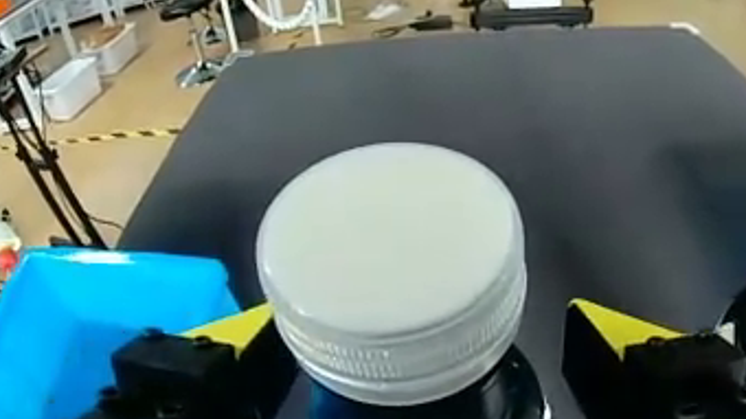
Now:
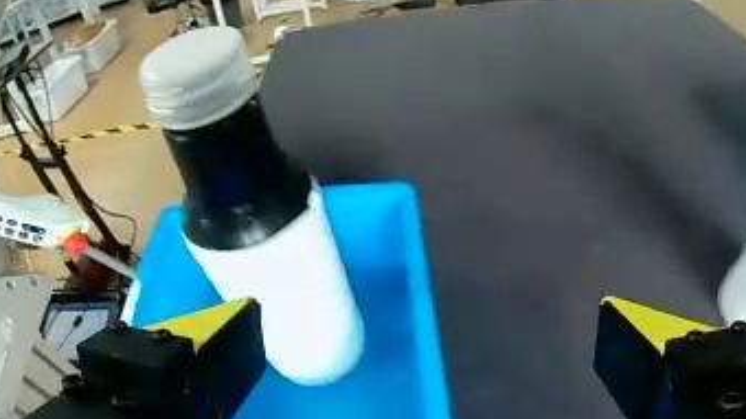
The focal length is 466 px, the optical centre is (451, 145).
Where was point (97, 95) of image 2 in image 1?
[110, 97]
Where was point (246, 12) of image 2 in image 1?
[262, 24]
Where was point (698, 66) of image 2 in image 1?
[684, 115]
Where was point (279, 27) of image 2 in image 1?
[293, 42]
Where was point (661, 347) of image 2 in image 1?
on the gripper
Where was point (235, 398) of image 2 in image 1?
on the gripper
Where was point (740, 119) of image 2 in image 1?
[724, 186]
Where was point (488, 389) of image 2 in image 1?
out of view
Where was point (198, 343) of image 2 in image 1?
on the gripper
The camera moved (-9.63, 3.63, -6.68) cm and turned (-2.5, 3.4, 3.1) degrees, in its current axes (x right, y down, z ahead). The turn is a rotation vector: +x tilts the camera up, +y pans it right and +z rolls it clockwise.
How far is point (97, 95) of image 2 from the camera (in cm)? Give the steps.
Same point in image 1: (110, 97)
Lens distortion: too large to triangulate
Depth by eye ≈ 203.4 cm
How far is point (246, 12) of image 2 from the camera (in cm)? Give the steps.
Same point in image 1: (262, 24)
Lens distortion: too large to triangulate
Depth by eye ≈ 266.1 cm
